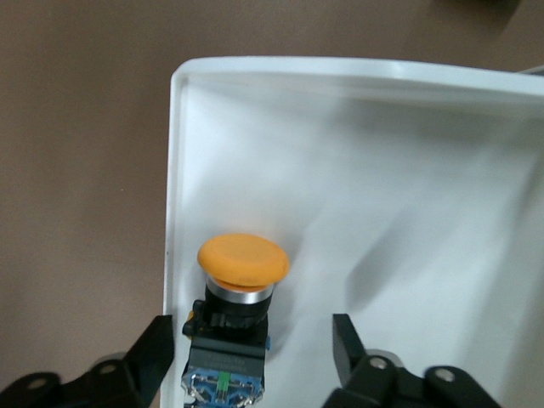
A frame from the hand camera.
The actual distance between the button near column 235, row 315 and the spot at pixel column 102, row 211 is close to 0.304 m.
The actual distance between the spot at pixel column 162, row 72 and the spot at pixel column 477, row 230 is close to 0.318 m.
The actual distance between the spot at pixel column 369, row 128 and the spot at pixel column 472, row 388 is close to 0.098 m.
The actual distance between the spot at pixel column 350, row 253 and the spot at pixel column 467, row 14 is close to 0.314 m.
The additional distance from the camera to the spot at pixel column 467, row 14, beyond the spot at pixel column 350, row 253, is 0.168 m.
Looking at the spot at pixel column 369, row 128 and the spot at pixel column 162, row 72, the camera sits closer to the spot at pixel column 369, row 128.
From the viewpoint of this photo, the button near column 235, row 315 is 0.137 m away.
